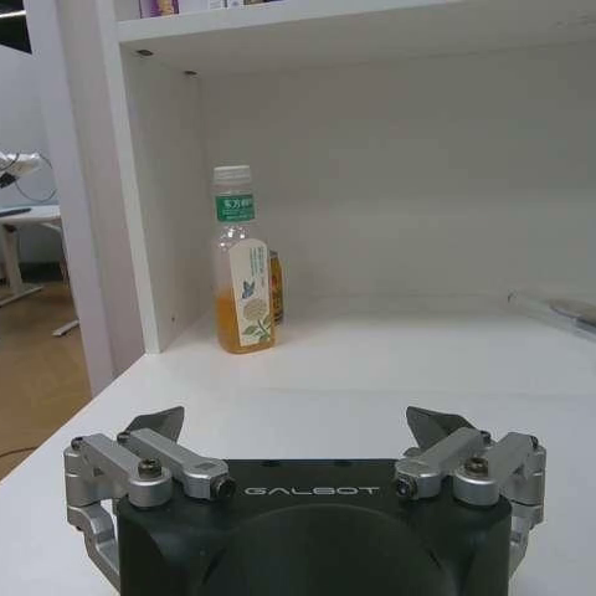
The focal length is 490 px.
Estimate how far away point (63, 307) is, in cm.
360.5
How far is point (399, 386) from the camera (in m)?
0.458
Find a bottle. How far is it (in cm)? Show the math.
Position in the image: (242, 294)
Edges: (233, 167), (247, 351)
Apparent size = √((247 − 233)² + (351 − 167)²) = 185 px
Physical size ≈ 20.1 cm
Distance from the camera = focal length × physical size ÷ apparent size = 490 × 20.1 ÷ 185 = 53.2 cm
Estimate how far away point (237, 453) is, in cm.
35.4
